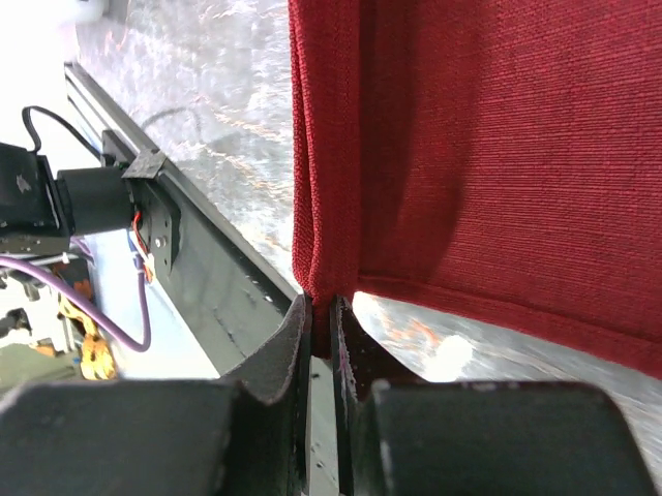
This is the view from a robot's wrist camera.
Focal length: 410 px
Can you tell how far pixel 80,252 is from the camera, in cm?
71.7cm
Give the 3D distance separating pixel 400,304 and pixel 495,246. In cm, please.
5.2cm
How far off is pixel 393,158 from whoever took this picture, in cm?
15.4cm
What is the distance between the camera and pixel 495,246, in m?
0.131m
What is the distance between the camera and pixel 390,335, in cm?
17.8cm
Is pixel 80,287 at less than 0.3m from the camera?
no
